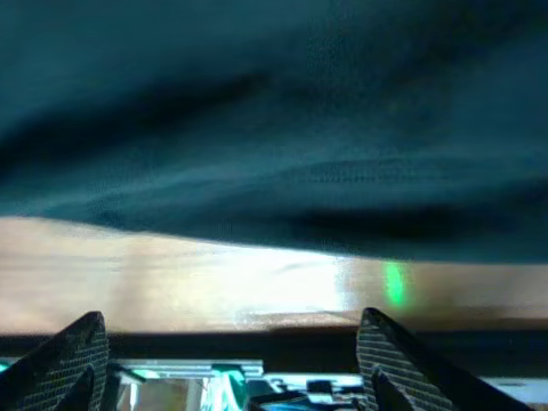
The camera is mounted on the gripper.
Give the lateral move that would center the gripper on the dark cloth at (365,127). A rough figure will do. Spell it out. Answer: Forty millimetres to the right
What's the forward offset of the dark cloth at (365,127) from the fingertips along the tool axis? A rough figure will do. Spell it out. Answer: Thirty-eight millimetres
